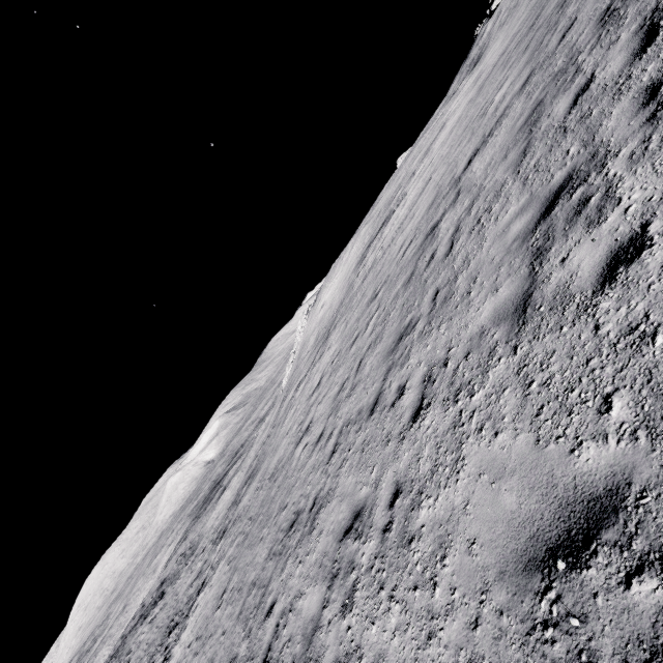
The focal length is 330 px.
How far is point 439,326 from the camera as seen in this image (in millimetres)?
6156

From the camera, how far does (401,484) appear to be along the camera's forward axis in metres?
4.82

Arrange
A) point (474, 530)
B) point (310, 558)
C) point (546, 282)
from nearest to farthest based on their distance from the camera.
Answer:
point (474, 530) < point (546, 282) < point (310, 558)

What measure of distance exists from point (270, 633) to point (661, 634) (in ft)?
24.7

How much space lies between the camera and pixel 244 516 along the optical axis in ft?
59.6

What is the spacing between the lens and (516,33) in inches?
603

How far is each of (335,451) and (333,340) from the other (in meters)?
10.6

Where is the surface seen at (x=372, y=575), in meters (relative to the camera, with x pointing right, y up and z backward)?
(0.55, -3.26, -4.43)

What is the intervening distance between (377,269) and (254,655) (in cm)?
1418

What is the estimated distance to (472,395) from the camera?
4.22 m

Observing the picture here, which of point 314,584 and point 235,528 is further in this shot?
point 235,528

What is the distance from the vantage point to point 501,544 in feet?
9.35

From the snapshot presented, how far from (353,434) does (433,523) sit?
4.14 m

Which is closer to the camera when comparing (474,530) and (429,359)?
(474,530)

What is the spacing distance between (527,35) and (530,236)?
478 inches

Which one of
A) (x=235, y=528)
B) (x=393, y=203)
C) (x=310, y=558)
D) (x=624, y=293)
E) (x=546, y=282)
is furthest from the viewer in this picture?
(x=393, y=203)

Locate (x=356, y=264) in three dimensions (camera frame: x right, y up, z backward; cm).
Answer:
(193, 508, -2520)

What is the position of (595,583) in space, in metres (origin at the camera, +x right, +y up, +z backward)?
(1.67, -1.60, -2.10)

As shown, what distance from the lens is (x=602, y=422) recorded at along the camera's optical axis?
2.54m

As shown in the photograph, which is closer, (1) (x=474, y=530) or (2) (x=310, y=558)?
(1) (x=474, y=530)

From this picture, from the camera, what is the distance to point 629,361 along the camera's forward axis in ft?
8.41

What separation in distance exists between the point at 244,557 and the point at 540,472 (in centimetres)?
1374

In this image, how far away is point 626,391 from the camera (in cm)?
248
